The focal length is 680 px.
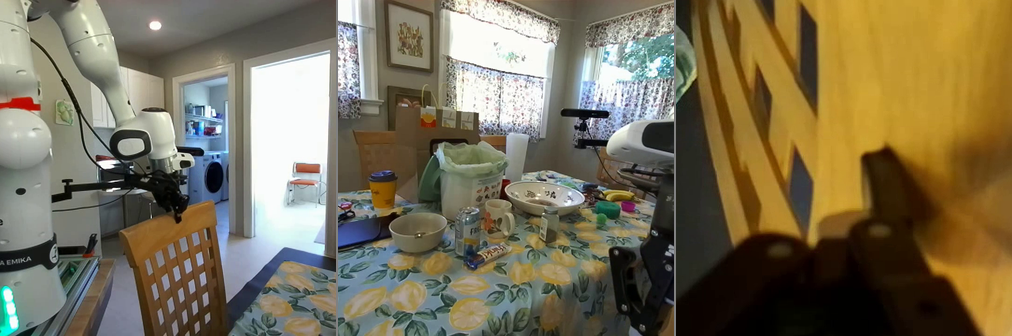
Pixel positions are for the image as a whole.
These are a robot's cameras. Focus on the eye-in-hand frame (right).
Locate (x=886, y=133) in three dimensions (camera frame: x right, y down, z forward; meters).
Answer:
(0.010, -0.008, 0.160)

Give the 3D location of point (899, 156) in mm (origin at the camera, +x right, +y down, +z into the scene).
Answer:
(13, -3, 158)

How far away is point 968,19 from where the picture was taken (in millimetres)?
125

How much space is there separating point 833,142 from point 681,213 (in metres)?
1.414

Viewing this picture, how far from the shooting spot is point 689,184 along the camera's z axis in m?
1.498

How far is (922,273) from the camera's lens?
0.113m

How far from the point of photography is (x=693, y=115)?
4.505 ft

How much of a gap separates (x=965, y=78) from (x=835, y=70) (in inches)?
2.03

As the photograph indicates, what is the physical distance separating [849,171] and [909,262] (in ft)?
0.224

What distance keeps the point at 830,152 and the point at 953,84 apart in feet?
0.211

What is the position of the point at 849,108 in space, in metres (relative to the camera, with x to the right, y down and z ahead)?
(0.002, -0.016, 0.174)

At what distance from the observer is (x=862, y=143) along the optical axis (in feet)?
0.568

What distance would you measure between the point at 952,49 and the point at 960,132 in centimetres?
1.7

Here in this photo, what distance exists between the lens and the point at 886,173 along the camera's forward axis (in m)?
0.153

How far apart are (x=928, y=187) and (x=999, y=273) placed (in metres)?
0.024

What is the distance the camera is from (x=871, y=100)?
0.534 feet

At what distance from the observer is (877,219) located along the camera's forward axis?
12.9cm

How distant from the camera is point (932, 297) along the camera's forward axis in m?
0.101
